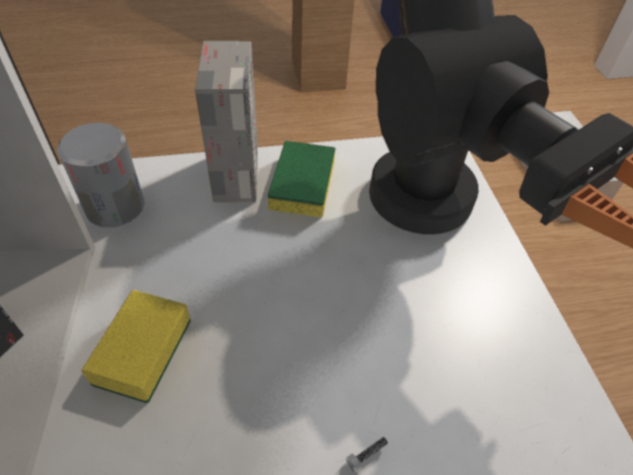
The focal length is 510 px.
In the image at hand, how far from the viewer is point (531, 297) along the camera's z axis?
1.948 feet

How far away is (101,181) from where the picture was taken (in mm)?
575

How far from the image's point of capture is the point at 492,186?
2.06 m

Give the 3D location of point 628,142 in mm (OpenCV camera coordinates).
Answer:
(241, -73, 400)

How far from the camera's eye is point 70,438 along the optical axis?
47.0 cm

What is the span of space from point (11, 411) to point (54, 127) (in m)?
2.03

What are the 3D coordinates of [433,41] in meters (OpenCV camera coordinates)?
(0.099, -0.165, 0.433)

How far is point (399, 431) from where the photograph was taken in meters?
0.49

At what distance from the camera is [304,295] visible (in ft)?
1.91

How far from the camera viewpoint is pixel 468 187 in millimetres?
658

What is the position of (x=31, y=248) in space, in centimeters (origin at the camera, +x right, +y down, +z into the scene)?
(-33.2, 1.3, 59.2)

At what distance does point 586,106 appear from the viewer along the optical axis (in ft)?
8.02

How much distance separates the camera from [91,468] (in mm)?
454
